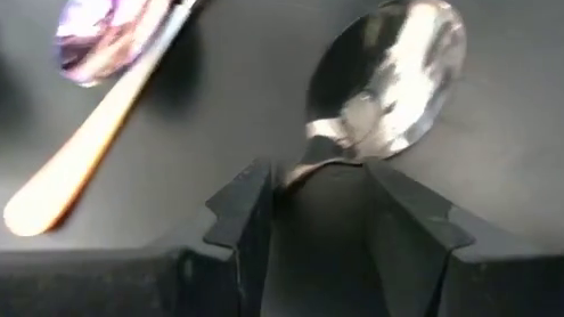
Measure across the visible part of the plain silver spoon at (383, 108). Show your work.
True size ≈ 4.1 cm
Endpoints: (316, 72), (426, 131)
Apparent size = sqrt((426 - 316)^2 + (131 - 72)^2) = 125 px
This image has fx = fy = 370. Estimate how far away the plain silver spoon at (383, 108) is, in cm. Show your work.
Depth = focal length * true size / apparent size = 370 * 4.1 / 125 = 12.1 cm
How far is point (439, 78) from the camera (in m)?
0.119
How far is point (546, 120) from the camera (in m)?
0.112
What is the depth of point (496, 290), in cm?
5.1
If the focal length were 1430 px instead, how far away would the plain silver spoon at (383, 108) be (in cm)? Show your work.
Depth = focal length * true size / apparent size = 1430 * 4.1 / 125 = 46.9 cm
